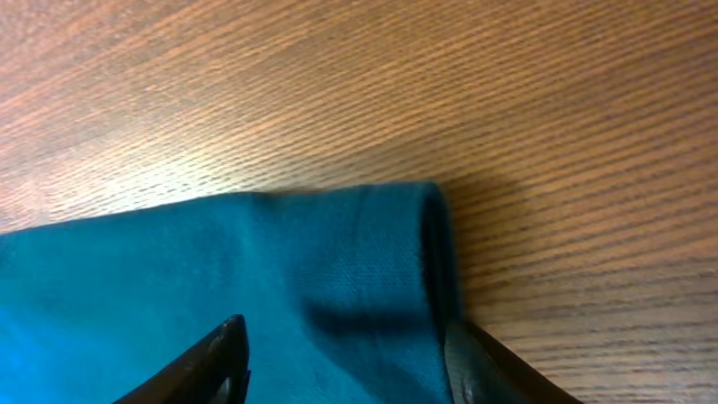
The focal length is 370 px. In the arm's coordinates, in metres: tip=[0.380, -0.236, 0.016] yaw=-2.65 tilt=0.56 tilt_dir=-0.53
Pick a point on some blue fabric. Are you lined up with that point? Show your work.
Blue fabric: at (328, 263)
Where the gripper would land: (367, 322)
Error right in the picture ≈ -0.013 m
Error up in the picture ≈ 0.017 m
Picture right, in the arm's axes = (cos(yaw), sin(yaw)) = (cos(-2.65), sin(-2.65)) = (-0.882, -0.472)
Picture up, in the arm's axes = (-sin(yaw), cos(yaw)) = (0.472, -0.882)
Move = error right × picture right + error up × picture up = -0.013 × (-0.882, -0.472) + 0.017 × (0.472, -0.882) = (0.019, -0.009) m
New position = tip + move = (0.380, -0.236) + (0.019, -0.009) = (0.399, -0.245) m
Distance to move = √(0.019² + (-0.009)²) = 0.021 m
Lined up (within 0.02 m)? 0.021 ≥ 0.02, so no
